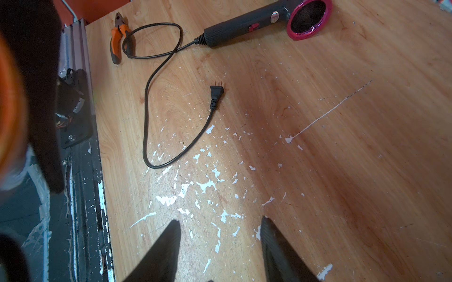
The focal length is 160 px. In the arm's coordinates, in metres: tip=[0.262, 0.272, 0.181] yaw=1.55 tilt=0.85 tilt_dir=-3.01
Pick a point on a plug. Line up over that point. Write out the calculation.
Plug: pixel (217, 90)
Spot straight below the gripper: (239, 212)
Offset right in the picture ≈ -0.035 m
Offset up in the picture ≈ 0.204 m
Picture right, in the arm's axes = (cos(yaw), sin(yaw)) = (cos(1.55), sin(1.55)) = (0.021, 1.000)
Picture up, in the arm's axes = (-sin(yaw), cos(yaw)) = (-1.000, 0.021)
Move = offset right · picture right + offset up · picture up = -0.035 · (0.021, 1.000) + 0.204 · (-1.000, 0.021) = (-0.205, -0.031) m
Goal = tip + move = (0.262, 0.272) + (-0.205, -0.031) = (0.057, 0.241) m
Distance to move = √((-0.205)² + (-0.031)²) = 0.207 m
Lined up to begin with (within 0.02 m)? 0.207 ≥ 0.02, so no
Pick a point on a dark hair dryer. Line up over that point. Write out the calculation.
Dark hair dryer: pixel (306, 15)
Spot straight below the gripper: (239, 212)
Offset right in the picture ≈ 0.140 m
Offset up in the picture ≈ 0.327 m
Picture right, in the arm's axes = (cos(yaw), sin(yaw)) = (cos(1.55), sin(1.55)) = (0.021, 1.000)
Picture up, in the arm's axes = (-sin(yaw), cos(yaw)) = (-1.000, 0.021)
Move = offset right · picture right + offset up · picture up = 0.140 · (0.021, 1.000) + 0.327 · (-1.000, 0.021) = (-0.324, 0.147) m
Goal = tip + move = (0.262, 0.272) + (-0.324, 0.147) = (-0.062, 0.419) m
Distance to move = √((-0.324)² + 0.147²) = 0.356 m
Lined up to begin with (within 0.02 m)? 0.356 ≥ 0.02, so no
